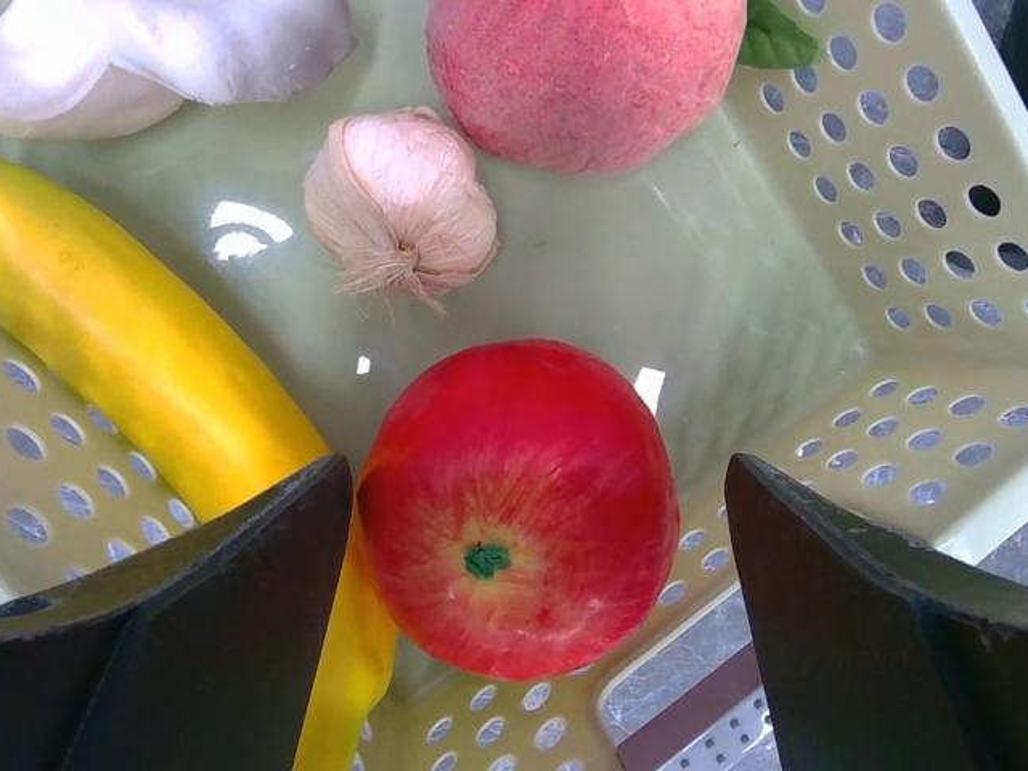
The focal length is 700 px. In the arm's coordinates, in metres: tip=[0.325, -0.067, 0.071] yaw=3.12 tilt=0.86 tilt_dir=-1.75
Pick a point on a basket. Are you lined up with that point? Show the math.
Basket: at (882, 322)
Going straight down, the gripper lands at: (538, 474)
Error right in the picture: about 0.113 m
Error up in the picture: about 0.035 m
Picture right, in the arm's axes = (cos(yaw), sin(yaw)) = (cos(3.12), sin(3.12)) = (-1.000, 0.022)
Picture up, in the arm's axes = (-sin(yaw), cos(yaw)) = (-0.022, -1.000)
Move = error right * picture right + error up * picture up = 0.113 * (-1.000, 0.022) + 0.035 * (-0.022, -1.000) = (-0.114, -0.033) m
Goal = tip + move = (0.325, -0.067) + (-0.114, -0.033) = (0.211, -0.100) m
Distance to move = sqrt((-0.114)^2 + (-0.033)^2) = 0.119 m
Lined up (within 0.02 m)? 0.119 >= 0.02, so no
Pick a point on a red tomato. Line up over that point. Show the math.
Red tomato: at (521, 508)
Going straight down, the gripper lands at: (538, 474)
Error right in the picture: about -0.006 m
Error up in the picture: about -0.003 m
Picture right, in the arm's axes = (cos(yaw), sin(yaw)) = (cos(3.12), sin(3.12)) = (-1.000, 0.022)
Picture up, in the arm's axes = (-sin(yaw), cos(yaw)) = (-0.022, -1.000)
Move = error right * picture right + error up * picture up = -0.006 * (-1.000, 0.022) + (-0.003) * (-0.022, -1.000) = (0.006, 0.003) m
Goal = tip + move = (0.325, -0.067) + (0.006, 0.003) = (0.331, -0.064) m
Distance to move = sqrt(0.006^2 + 0.003^2) = 0.007 m
Already lined up (within 0.02 m)? 0.007 < 0.02, so yes
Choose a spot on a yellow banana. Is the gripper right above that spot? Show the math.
Yellow banana: at (97, 330)
Going straight down, the gripper lands at: (538, 474)
Error right in the picture: about -0.094 m
Error up in the picture: about 0.032 m
Picture right, in the arm's axes = (cos(yaw), sin(yaw)) = (cos(3.12), sin(3.12)) = (-1.000, 0.022)
Picture up, in the arm's axes = (-sin(yaw), cos(yaw)) = (-0.022, -1.000)
Move = error right * picture right + error up * picture up = -0.094 * (-1.000, 0.022) + 0.032 * (-0.022, -1.000) = (0.093, -0.034) m
Goal = tip + move = (0.325, -0.067) + (0.093, -0.034) = (0.418, -0.101) m
Distance to move = sqrt(0.093^2 + (-0.034)^2) = 0.099 m
Lined up (within 0.02 m)? 0.099 >= 0.02, so no
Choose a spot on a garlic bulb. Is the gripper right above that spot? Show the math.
Garlic bulb: at (402, 199)
Going straight down, the gripper lands at: (538, 474)
Error right in the picture: about -0.027 m
Error up in the picture: about 0.059 m
Picture right, in the arm's axes = (cos(yaw), sin(yaw)) = (cos(3.12), sin(3.12)) = (-1.000, 0.022)
Picture up, in the arm's axes = (-sin(yaw), cos(yaw)) = (-0.022, -1.000)
Move = error right * picture right + error up * picture up = -0.027 * (-1.000, 0.022) + 0.059 * (-0.022, -1.000) = (0.026, -0.060) m
Goal = tip + move = (0.325, -0.067) + (0.026, -0.060) = (0.351, -0.127) m
Distance to move = sqrt(0.026^2 + (-0.060)^2) = 0.065 m
Lined up (within 0.02 m)? 0.065 >= 0.02, so no
